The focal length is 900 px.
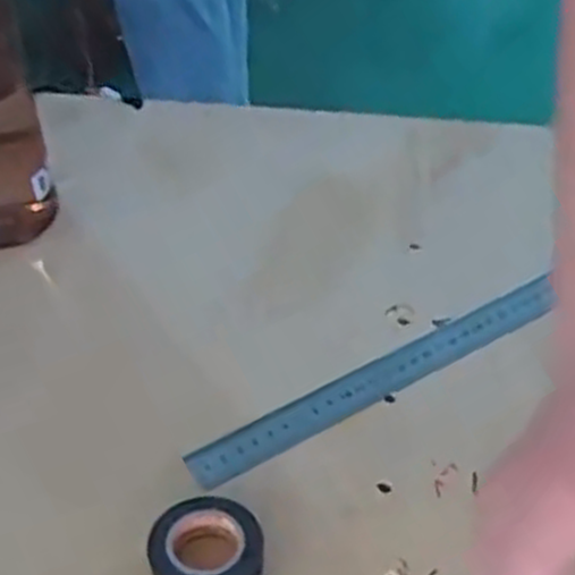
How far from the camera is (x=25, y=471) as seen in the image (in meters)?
0.473

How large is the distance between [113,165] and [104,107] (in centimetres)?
8.0

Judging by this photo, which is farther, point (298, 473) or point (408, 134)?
point (408, 134)

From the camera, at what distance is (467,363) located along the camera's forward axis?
0.529 metres

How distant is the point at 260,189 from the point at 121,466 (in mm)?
231

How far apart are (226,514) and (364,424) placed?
0.107 metres

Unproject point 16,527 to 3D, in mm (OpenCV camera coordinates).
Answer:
(-138, 122, 444)

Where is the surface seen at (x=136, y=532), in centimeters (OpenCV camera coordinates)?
(-7.7, 12.4, 44.2)

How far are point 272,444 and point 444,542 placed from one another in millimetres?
107

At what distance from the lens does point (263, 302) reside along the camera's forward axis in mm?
568

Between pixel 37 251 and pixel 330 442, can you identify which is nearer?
pixel 330 442

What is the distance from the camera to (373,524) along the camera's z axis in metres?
0.445

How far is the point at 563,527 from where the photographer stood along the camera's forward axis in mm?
255

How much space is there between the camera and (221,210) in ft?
2.019

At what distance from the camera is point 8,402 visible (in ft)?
1.661

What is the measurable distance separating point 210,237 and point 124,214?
0.068m

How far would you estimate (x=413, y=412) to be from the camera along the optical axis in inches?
19.80

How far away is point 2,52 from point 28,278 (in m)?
0.131

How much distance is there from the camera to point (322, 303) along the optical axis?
56.6cm

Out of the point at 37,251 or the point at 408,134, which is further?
the point at 408,134

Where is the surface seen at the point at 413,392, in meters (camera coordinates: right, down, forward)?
(0.072, 0.061, 0.512)

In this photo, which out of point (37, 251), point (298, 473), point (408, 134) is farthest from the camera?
point (408, 134)

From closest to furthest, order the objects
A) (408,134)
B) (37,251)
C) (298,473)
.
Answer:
(298,473)
(37,251)
(408,134)
